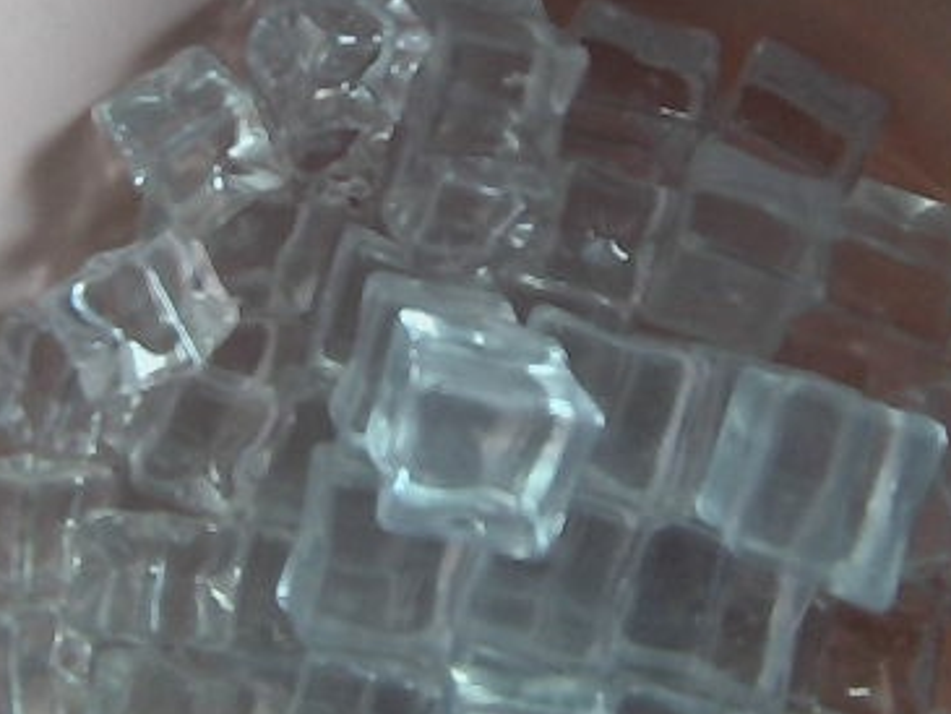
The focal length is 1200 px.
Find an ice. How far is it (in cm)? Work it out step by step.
Pixel: (819, 475)
Edges: (714, 448), (914, 517)
Size in the image = √((914 - 714)² + (517 - 448)²) = 212 px
True size ≈ 2.7 cm
Distance = focal length × true size / size in the image = 1200 × 2.7 / 212 = 15.3 cm
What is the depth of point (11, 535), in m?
0.174
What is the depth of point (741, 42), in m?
0.184
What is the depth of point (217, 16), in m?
0.170
